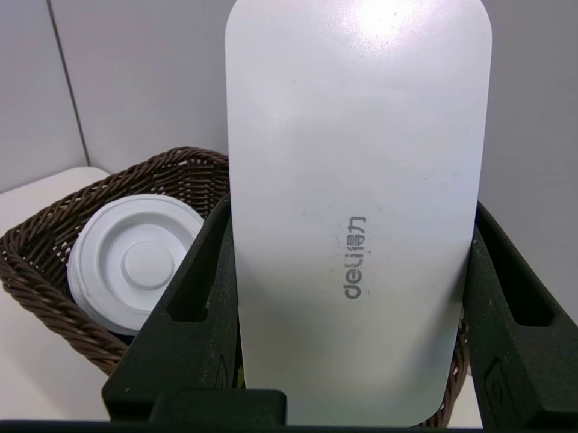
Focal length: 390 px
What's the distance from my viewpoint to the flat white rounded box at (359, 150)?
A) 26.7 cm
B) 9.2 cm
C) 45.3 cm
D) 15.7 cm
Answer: B) 9.2 cm
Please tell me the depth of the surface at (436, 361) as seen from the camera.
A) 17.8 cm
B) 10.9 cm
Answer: B) 10.9 cm
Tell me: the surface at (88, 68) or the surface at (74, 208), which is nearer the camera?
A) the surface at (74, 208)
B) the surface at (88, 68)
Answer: A) the surface at (74, 208)
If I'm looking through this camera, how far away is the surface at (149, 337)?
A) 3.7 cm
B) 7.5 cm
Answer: B) 7.5 cm
